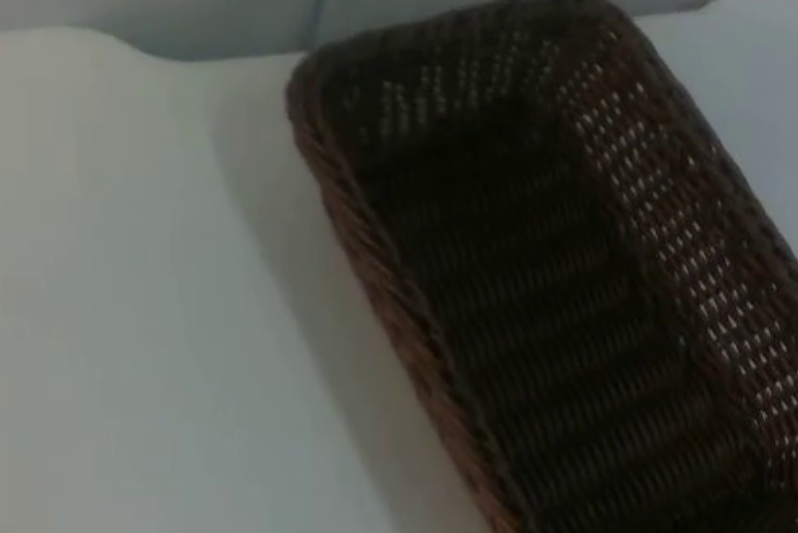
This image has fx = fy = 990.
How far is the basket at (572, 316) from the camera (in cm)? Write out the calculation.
Actual span ≈ 19.0 cm
Edge pixels: (416, 395), (762, 207)
Span in pixels = sqrt((762 - 416)^2 + (395 - 207)^2) = 394 px
Distance = focal length * actual span / span in pixels = 990 * 19.0 / 394 = 47.7 cm
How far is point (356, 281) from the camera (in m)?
0.48
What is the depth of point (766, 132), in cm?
58.5
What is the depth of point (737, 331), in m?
0.48
